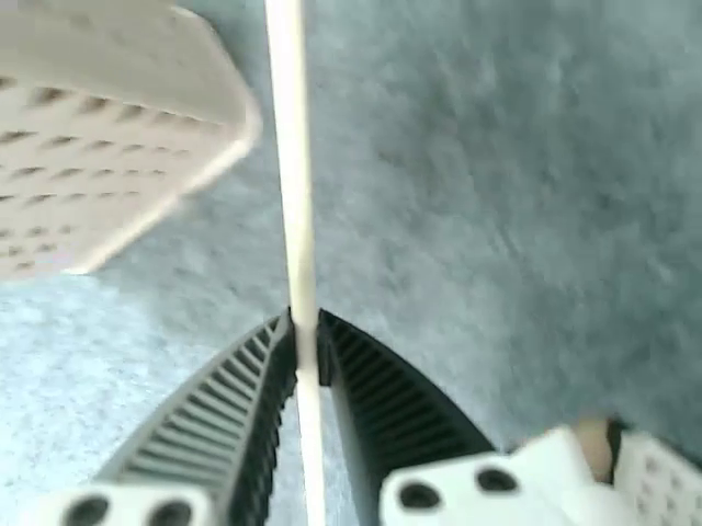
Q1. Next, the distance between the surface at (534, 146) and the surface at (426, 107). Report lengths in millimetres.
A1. Estimated: 46 millimetres.

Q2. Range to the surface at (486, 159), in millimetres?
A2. That's 203 millimetres.

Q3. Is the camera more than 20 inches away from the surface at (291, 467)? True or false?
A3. false

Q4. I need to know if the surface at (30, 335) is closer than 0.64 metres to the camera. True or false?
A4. true

